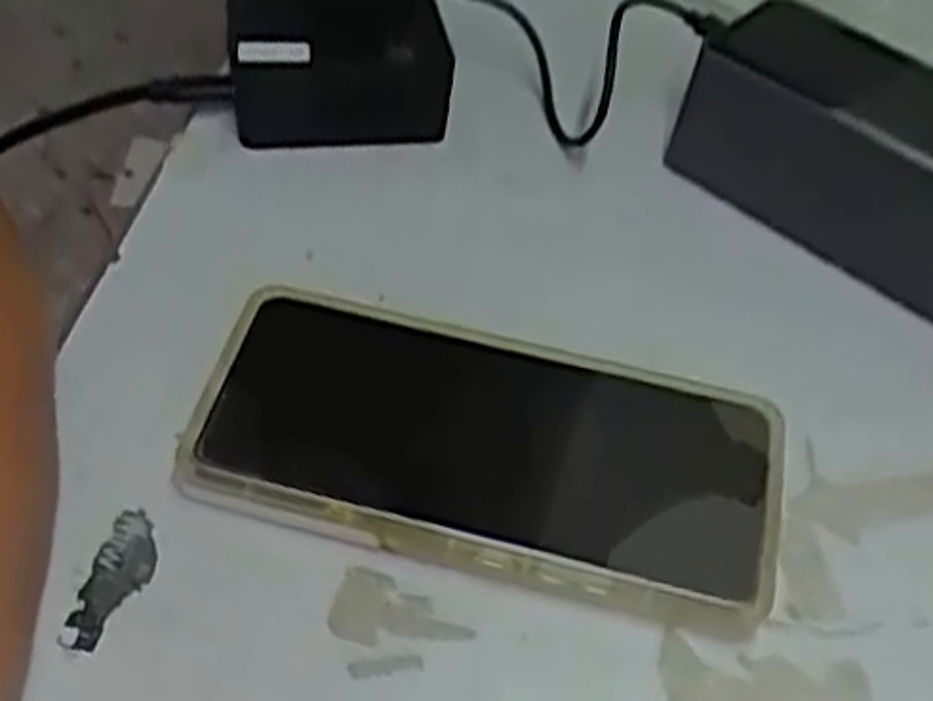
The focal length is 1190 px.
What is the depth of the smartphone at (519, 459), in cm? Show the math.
Opposite edges: (206, 382), (781, 528)
Physical size across the line of sight ≈ 17.4 cm
Size in pixels = √((781 − 206)² + (528 − 382)²) = 593 px
Distance = focal length × physical size / size in pixels = 1190 × 17.4 / 593 = 34.9 cm
